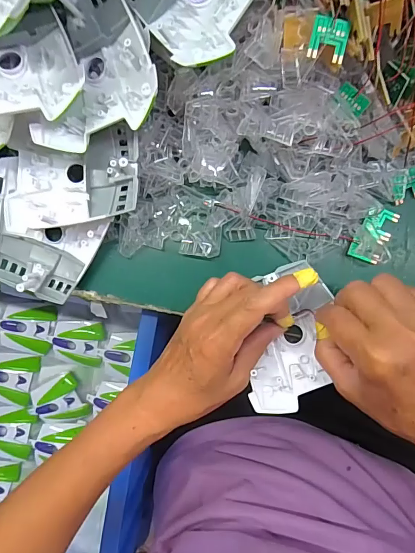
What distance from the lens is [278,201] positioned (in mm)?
318

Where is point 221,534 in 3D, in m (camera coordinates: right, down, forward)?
(0.012, 0.227, 0.331)

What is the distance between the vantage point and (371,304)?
248 mm

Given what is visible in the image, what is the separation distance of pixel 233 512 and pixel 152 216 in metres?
0.276

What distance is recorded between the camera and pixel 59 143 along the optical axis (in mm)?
279

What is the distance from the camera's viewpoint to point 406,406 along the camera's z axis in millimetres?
232

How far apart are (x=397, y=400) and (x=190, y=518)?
24.8 centimetres

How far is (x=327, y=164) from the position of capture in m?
0.303

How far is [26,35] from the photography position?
0.264 meters

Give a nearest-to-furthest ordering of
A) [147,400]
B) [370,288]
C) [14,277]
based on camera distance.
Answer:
[370,288] → [147,400] → [14,277]

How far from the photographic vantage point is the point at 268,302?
0.249 meters

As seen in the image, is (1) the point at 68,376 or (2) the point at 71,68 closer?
(2) the point at 71,68

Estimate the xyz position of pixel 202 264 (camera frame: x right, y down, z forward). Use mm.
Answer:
(-4, -11, 349)

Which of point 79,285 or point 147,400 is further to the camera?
point 79,285

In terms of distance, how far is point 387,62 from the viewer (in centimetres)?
27.0

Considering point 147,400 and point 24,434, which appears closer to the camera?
point 147,400

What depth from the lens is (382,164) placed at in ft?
1.001

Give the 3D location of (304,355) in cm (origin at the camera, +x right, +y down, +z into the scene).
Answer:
(8.2, 6.7, 31.7)

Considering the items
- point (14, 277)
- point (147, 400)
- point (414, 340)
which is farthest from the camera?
point (14, 277)

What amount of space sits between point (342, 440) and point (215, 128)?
0.333 metres

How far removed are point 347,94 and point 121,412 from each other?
0.958 feet

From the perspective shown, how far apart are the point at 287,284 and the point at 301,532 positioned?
0.727ft

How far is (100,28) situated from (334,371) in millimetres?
300
